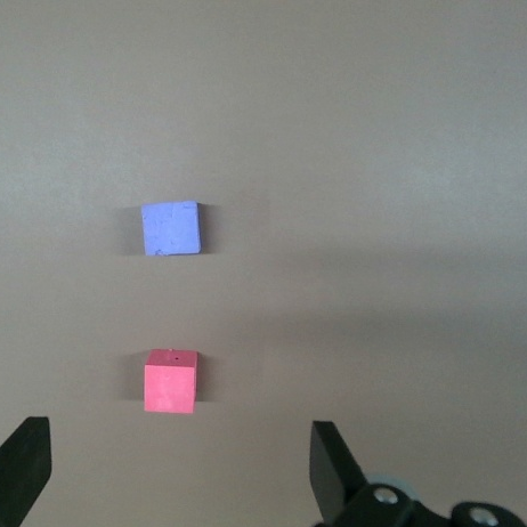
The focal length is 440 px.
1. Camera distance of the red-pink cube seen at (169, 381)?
The depth is 53.0 centimeters.
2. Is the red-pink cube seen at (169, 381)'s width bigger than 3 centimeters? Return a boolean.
True
